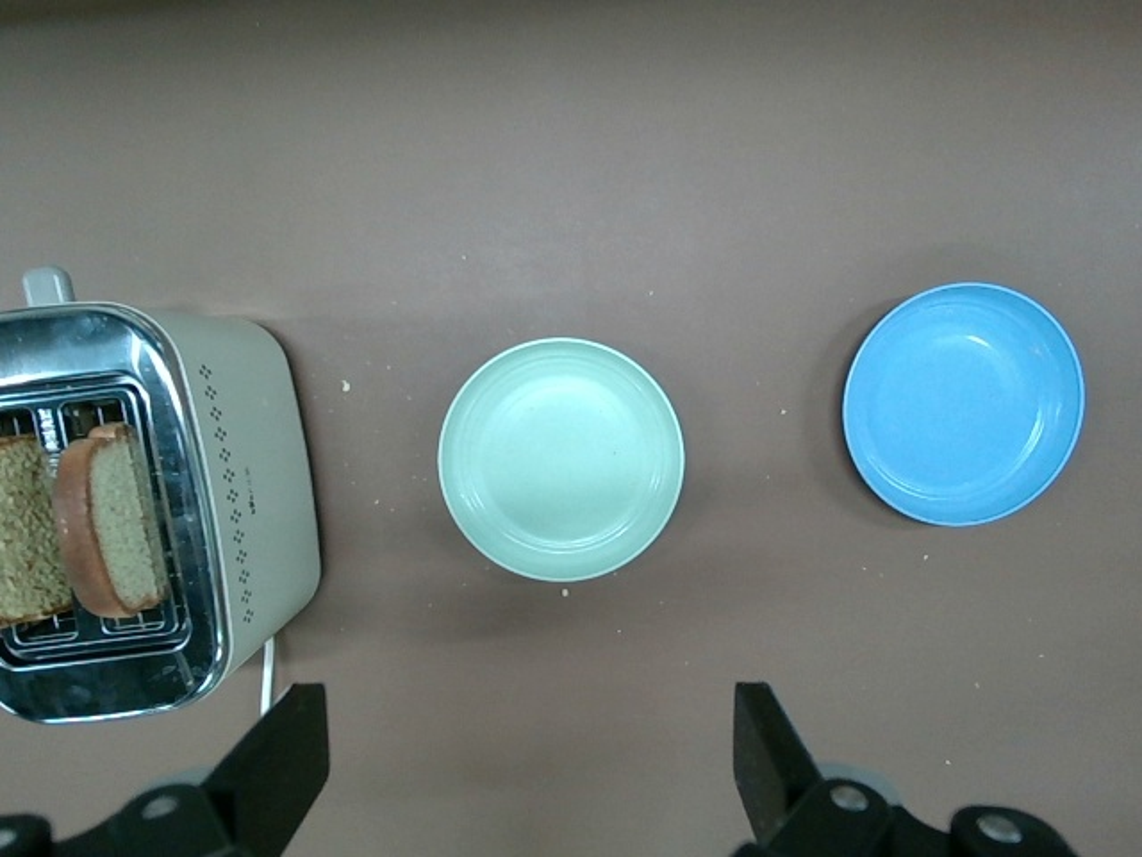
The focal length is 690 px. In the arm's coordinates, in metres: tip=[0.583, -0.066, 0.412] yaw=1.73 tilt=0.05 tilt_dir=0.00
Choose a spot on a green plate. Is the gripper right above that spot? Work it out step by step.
Green plate: pixel (561, 463)
Where the gripper would land: (568, 443)
Error right in the image ≈ -0.007 m
Error up in the image ≈ -0.016 m
Image right, in the arm's axes = (cos(yaw), sin(yaw)) = (cos(1.73), sin(1.73)) = (-0.159, 0.987)
Image up, in the arm's axes = (-sin(yaw), cos(yaw)) = (-0.987, -0.159)
Move = error right × image right + error up × image up = -0.007 × (-0.159, 0.987) + (-0.016) × (-0.987, -0.159) = (0.017, -0.004) m
New position = tip + move = (0.583, -0.066) + (0.017, -0.004) = (0.600, -0.070) m
Distance to move = √(0.017² + (-0.004)²) = 0.017 m
Lined up (within 0.02 m)? 0.017 < 0.02, so yes
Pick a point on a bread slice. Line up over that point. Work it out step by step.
Bread slice: pixel (104, 507)
Where the gripper would land: (568, 443)
Error right in the image ≈ -0.246 m
Error up in the image ≈ 0.001 m
Image right, in the arm's axes = (cos(yaw), sin(yaw)) = (cos(1.73), sin(1.73)) = (-0.159, 0.987)
Image up, in the arm's axes = (-sin(yaw), cos(yaw)) = (-0.987, -0.159)
Move = error right × image right + error up × image up = -0.246 × (-0.159, 0.987) + 0.001 × (-0.987, -0.159) = (0.038, -0.243) m
New position = tip + move = (0.583, -0.066) + (0.038, -0.243) = (0.621, -0.309) m
Distance to move = √(0.038² + (-0.243)²) = 0.246 m
Lined up already (within 0.02 m)? 0.246 ≥ 0.02, so no
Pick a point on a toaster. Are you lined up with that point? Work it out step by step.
Toaster: pixel (200, 384)
Where the gripper would land: (568, 443)
Error right in the image ≈ -0.222 m
Error up in the image ≈ 0.063 m
Image right, in the arm's axes = (cos(yaw), sin(yaw)) = (cos(1.73), sin(1.73)) = (-0.159, 0.987)
Image up, in the arm's axes = (-sin(yaw), cos(yaw)) = (-0.987, -0.159)
Move = error right × image right + error up × image up = -0.222 × (-0.159, 0.987) + 0.063 × (-0.987, -0.159) = (-0.027, -0.229) m
New position = tip + move = (0.583, -0.066) + (-0.027, -0.229) = (0.556, -0.295) m
Distance to move = √((-0.027)² + (-0.229)²) = 0.231 m
Lined up (within 0.02 m)? 0.231 ≥ 0.02, so no
